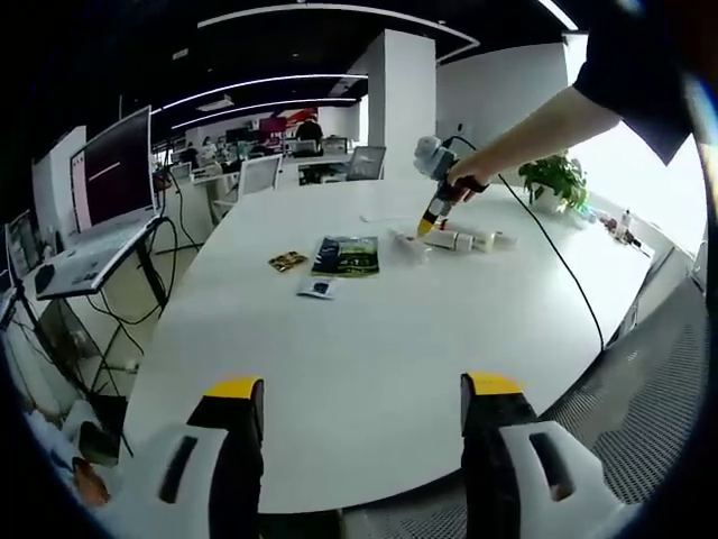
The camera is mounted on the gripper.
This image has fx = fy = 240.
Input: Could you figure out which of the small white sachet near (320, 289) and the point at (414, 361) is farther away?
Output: The small white sachet near (320, 289)
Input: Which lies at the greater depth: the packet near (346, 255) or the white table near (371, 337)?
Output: The packet
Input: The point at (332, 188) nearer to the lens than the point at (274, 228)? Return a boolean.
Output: False
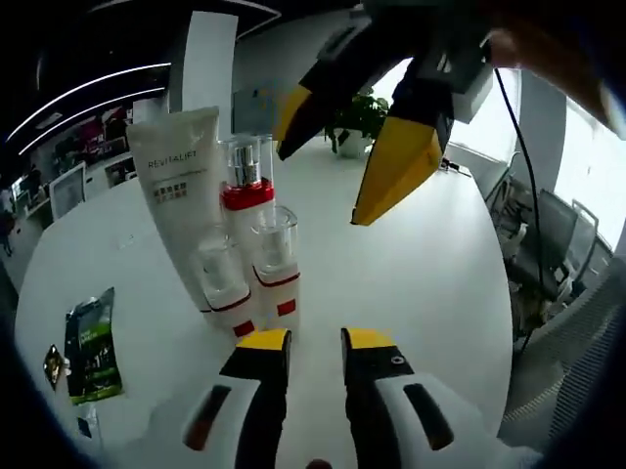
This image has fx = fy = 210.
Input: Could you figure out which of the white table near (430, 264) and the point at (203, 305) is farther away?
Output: The white table near (430, 264)
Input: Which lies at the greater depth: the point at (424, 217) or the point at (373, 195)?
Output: The point at (424, 217)
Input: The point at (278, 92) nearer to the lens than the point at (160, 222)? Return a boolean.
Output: False
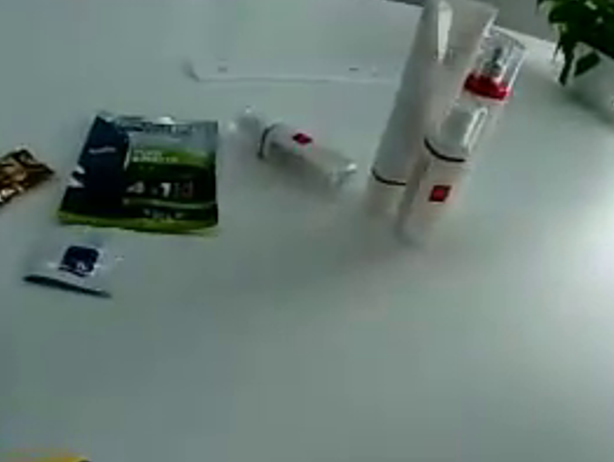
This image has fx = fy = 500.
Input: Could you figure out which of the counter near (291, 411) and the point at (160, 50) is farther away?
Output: The point at (160, 50)
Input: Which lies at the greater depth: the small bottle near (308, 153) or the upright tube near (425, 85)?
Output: The small bottle
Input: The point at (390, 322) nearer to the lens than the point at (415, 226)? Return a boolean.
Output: True
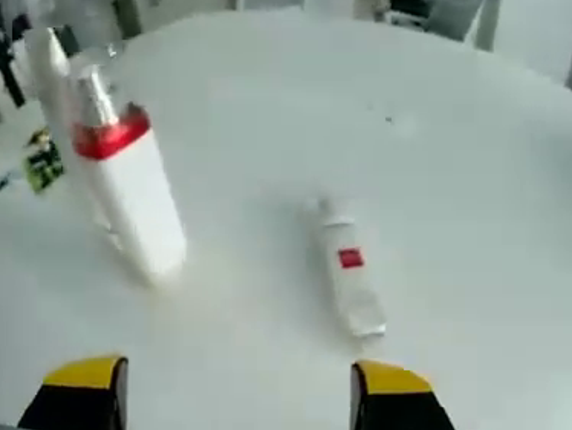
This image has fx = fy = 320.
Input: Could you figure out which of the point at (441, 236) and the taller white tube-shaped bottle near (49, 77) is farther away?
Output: The point at (441, 236)
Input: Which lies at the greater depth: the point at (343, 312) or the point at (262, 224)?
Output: The point at (262, 224)
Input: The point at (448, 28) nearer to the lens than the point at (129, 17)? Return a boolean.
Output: True
